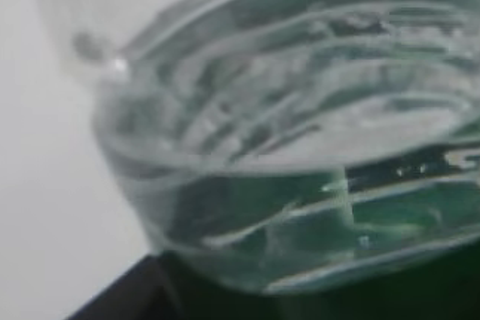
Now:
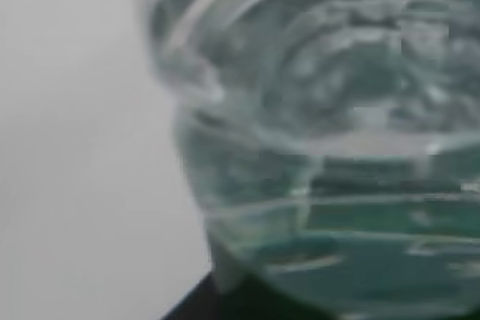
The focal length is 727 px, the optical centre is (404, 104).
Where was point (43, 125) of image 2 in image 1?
out of view
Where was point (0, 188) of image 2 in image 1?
out of view
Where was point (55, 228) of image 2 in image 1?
out of view
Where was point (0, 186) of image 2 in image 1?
out of view
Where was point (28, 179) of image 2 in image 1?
out of view
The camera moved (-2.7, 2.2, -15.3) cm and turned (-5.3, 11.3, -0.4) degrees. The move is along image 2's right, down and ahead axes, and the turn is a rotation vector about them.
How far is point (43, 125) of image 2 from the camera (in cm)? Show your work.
In image 1: out of view, so can't triangulate
Estimated depth: about 33.7 cm
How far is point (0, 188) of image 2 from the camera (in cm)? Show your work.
In image 1: out of view, so can't triangulate
Estimated depth: about 30.5 cm
